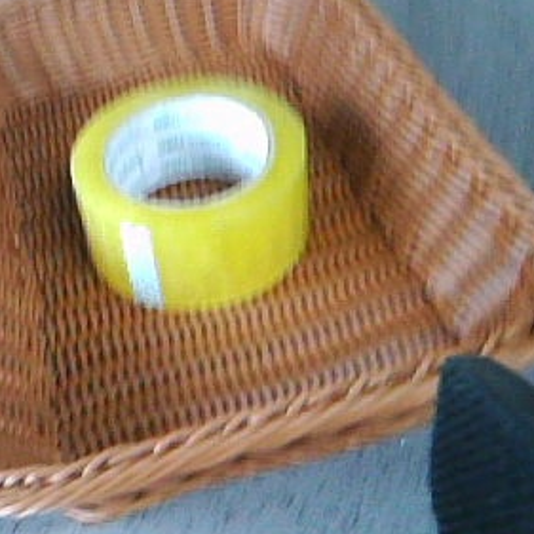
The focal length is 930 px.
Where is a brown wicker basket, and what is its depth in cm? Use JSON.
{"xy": [86, 403], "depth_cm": 38.6}
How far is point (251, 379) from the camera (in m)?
0.39
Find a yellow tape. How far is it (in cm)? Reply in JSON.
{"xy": [173, 253], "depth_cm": 39.7}
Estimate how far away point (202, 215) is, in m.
0.39
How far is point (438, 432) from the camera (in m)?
0.11
